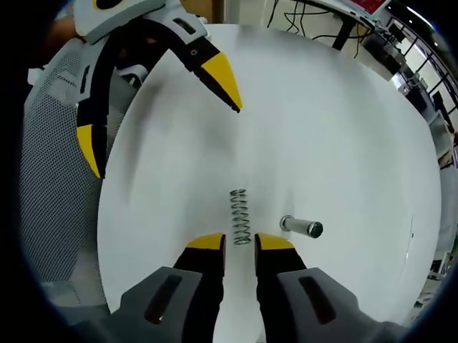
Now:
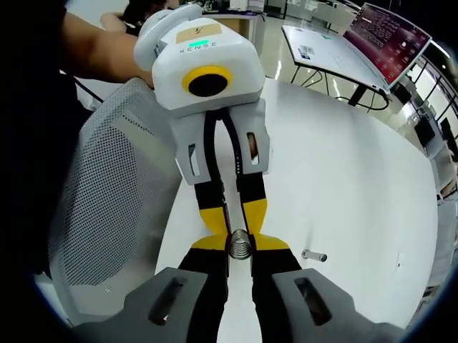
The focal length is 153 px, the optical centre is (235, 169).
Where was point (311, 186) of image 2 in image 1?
[286, 120]
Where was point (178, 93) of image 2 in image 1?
moved
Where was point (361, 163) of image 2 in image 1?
[354, 102]
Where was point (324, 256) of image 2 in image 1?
[317, 225]
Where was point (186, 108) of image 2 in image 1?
moved
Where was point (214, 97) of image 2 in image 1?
moved
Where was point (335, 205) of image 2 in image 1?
[328, 148]
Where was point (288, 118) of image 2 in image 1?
[251, 53]
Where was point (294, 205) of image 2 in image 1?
[261, 145]
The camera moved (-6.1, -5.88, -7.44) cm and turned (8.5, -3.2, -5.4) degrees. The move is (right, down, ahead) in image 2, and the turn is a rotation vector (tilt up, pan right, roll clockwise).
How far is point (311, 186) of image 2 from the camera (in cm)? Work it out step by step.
Same point in image 1: (286, 120)
Lens distortion: too large to triangulate
Depth ≈ 25.2 cm
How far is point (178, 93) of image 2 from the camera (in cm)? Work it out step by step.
Same point in image 1: it moved, so can't triangulate
Depth ≈ 8.0 cm
